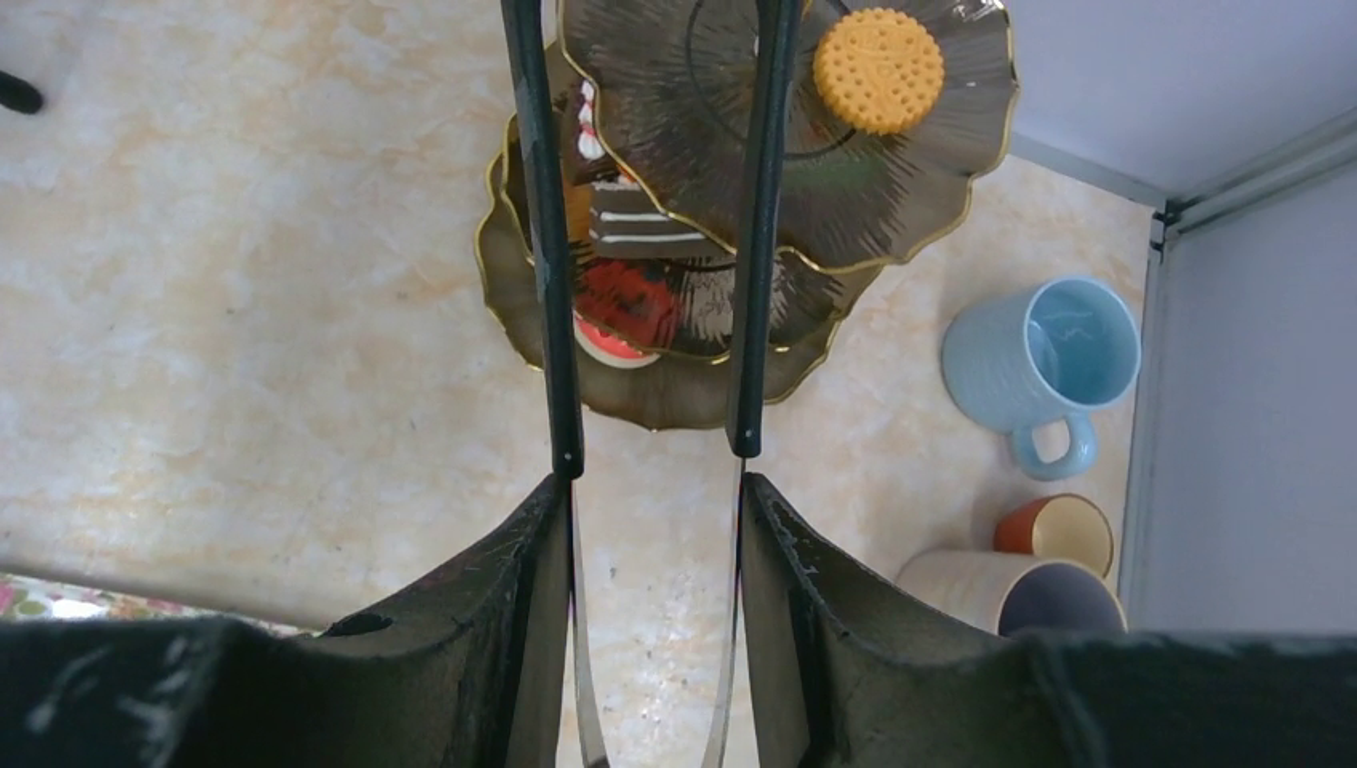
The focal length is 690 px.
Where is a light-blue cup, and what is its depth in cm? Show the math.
Pixel: (1020, 392)
Edges: (989, 426), (1117, 298)
Size in pixels = √((1117 - 989)² + (426 - 298)²) = 181 px
Actual size ≈ 11.9 cm
Depth = focal length · actual size / size in pixels = 690 · 11.9 / 181 = 45.4 cm
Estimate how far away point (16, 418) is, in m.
0.386
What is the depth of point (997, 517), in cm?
50.8
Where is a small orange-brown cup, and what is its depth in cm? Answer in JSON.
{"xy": [1058, 527], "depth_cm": 45.7}
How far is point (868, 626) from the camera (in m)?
0.072
